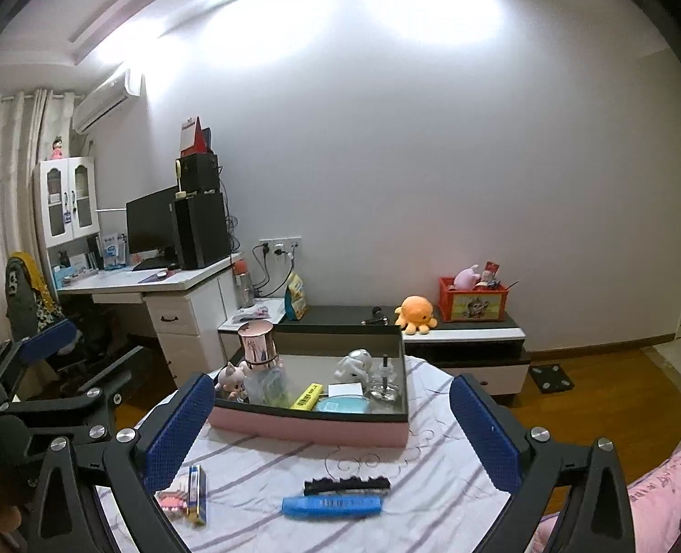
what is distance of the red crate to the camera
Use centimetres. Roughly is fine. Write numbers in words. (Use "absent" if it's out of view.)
one hundred twenty-one centimetres
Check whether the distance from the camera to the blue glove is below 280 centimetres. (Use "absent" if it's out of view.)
absent
